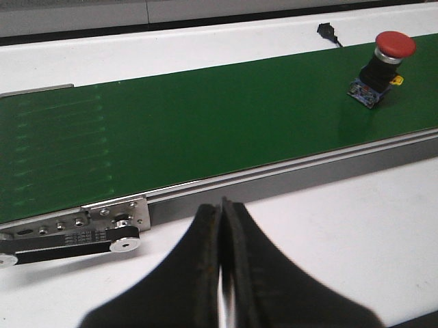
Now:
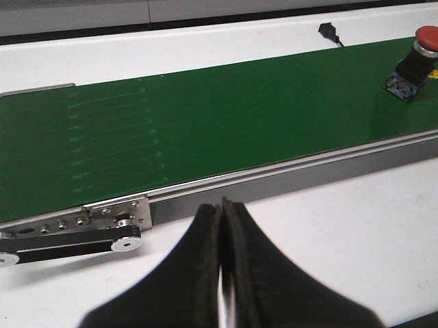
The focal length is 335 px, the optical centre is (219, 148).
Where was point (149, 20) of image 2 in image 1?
[148, 20]
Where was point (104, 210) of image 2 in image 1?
[102, 210]
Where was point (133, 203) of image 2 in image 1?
[132, 204]
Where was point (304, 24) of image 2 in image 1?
[304, 24]
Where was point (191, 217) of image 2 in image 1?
[191, 217]
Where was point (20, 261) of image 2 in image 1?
[18, 262]
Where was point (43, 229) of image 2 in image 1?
[42, 230]
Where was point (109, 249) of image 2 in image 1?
[108, 249]
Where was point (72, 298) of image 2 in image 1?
[70, 299]
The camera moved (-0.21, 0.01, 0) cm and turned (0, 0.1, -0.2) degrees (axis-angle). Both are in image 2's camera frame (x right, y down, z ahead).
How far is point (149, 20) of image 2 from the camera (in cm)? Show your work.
Same point in image 1: (148, 20)
Lens distortion: small
Without the rotation = (148, 20) rotated by (0, -0.1, 0.2) degrees = (148, 20)
Shift in x = 148 − 149 = -1 px, too small to triangulate
Estimated depth ≈ 54.2 cm
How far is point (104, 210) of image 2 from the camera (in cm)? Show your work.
Same point in image 1: (102, 210)
Lens distortion: small
Without the rotation = (102, 210) rotated by (0, -0.1, 0.2) degrees = (101, 210)
Shift in x = 101 − 104 = -3 px, too small to triangulate
Estimated depth ≈ 29.2 cm
